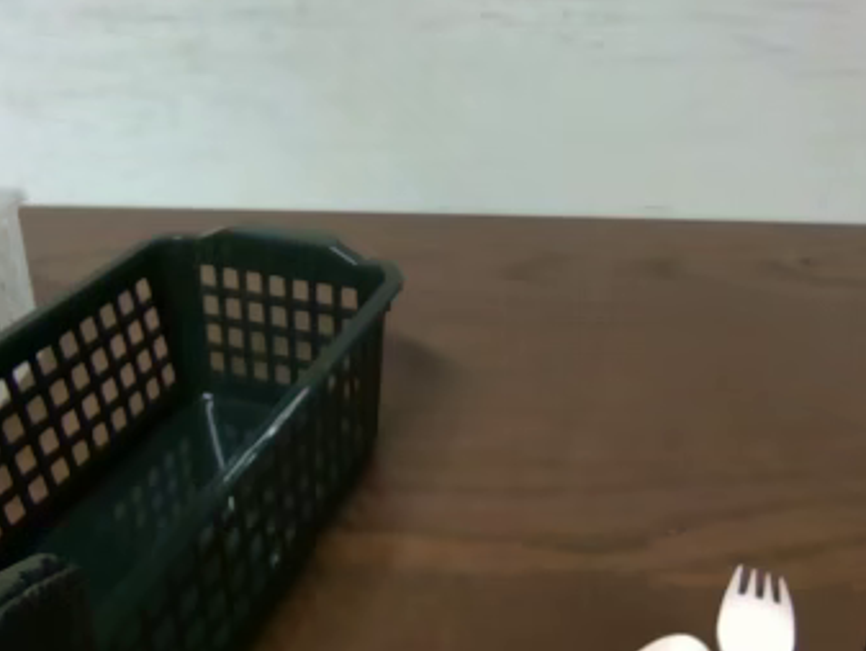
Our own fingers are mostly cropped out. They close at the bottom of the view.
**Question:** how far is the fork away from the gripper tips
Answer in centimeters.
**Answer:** 24 centimetres

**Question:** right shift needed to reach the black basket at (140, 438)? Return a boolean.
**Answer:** False

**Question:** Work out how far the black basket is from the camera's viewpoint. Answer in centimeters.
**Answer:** 38 centimetres

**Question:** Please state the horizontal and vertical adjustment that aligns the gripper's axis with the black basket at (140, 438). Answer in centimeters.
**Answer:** Left by 16 centimetres and down by 14 centimetres

